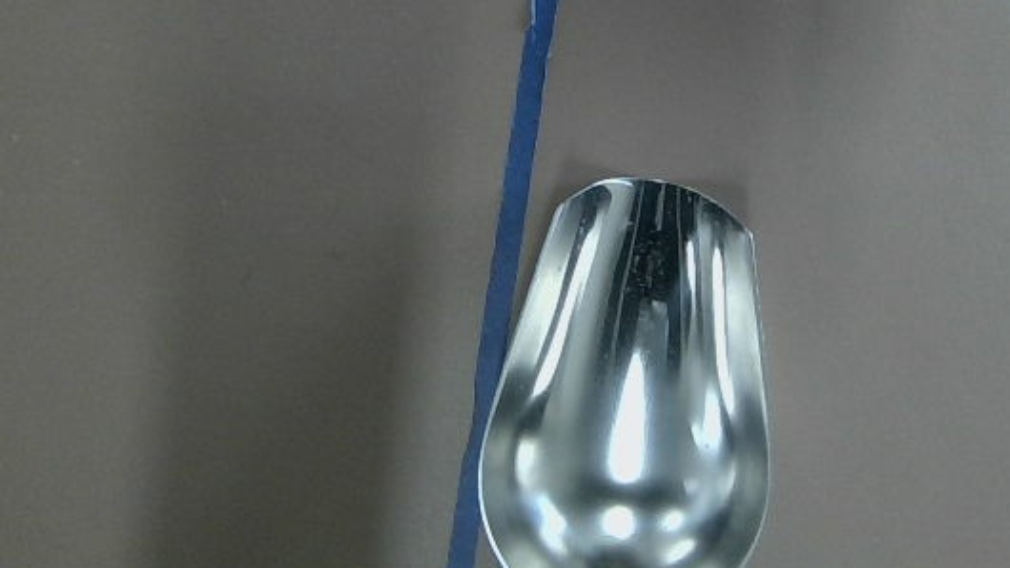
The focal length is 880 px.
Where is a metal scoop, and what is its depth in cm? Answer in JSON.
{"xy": [624, 467], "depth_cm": 30.9}
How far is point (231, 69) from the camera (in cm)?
31.9
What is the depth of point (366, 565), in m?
0.329
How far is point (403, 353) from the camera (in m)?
0.327
